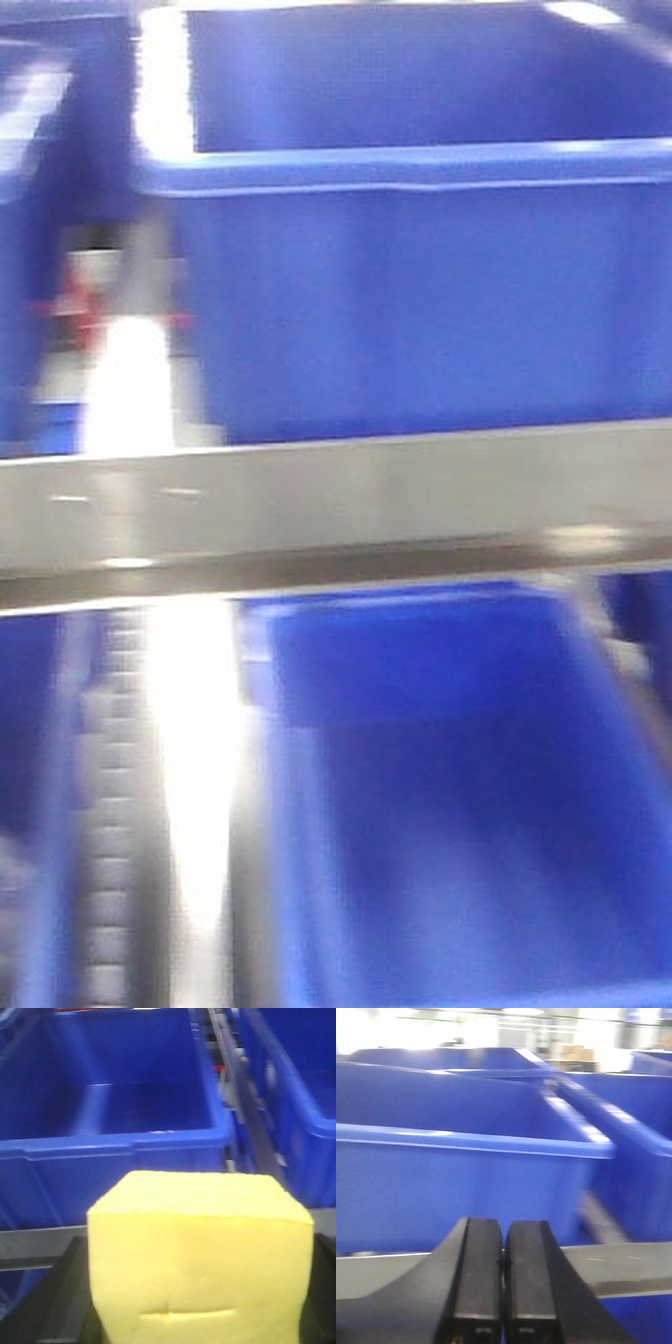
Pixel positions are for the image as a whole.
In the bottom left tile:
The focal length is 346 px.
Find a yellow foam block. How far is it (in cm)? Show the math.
Location: (199, 1254)
Edge pixels: (88, 1257), (311, 1257)
Span in the image = 311 − 88 = 223 px
Real span ≈ 5.4 cm
Distance = focal length × real span / span in the image = 346 × 5.4 / 223 = 8.4 cm
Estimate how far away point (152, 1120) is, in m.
0.721
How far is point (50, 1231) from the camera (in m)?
0.506
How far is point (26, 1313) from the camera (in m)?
0.079
